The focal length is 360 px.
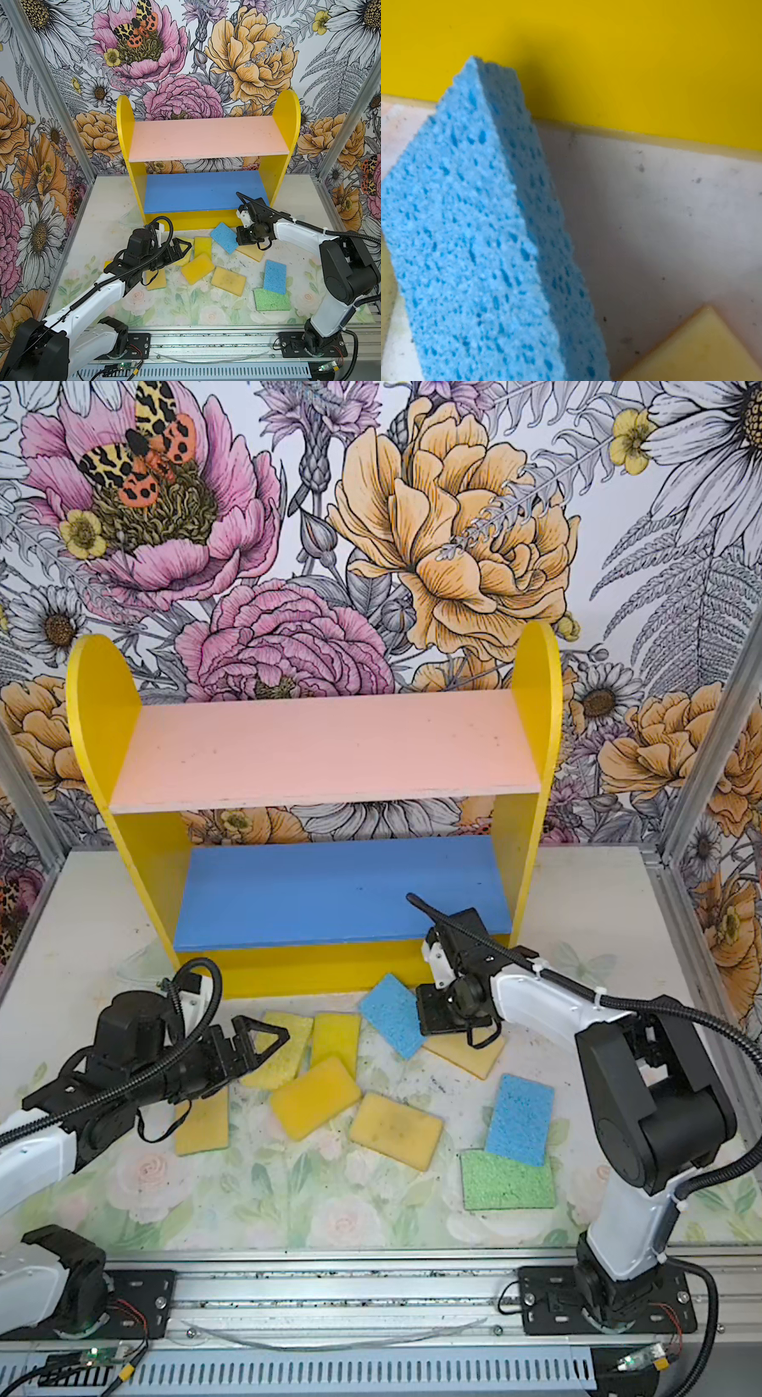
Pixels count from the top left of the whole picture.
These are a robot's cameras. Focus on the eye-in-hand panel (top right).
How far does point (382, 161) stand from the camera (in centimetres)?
16.3

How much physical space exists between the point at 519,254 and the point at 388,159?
101 mm

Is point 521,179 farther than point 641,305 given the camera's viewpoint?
No

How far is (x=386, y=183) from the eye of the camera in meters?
0.13

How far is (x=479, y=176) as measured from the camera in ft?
0.33

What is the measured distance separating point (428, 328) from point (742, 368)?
3.76 inches

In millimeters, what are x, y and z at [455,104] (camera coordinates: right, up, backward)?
(-33, 21, -108)

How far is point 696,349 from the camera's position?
9.5 centimetres

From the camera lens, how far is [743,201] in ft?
0.37

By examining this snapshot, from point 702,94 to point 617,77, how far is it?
0.03 meters

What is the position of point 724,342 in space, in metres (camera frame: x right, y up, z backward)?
(0.042, -0.039, -0.093)

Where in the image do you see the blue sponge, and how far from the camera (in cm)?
(487, 292), 9.7 cm

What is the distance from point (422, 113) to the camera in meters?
0.16

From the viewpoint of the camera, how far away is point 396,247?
125 mm

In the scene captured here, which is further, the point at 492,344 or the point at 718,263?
the point at 718,263

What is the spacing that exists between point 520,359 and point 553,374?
0.036 feet

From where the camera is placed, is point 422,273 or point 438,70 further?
point 438,70

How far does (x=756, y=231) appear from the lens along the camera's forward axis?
112 mm
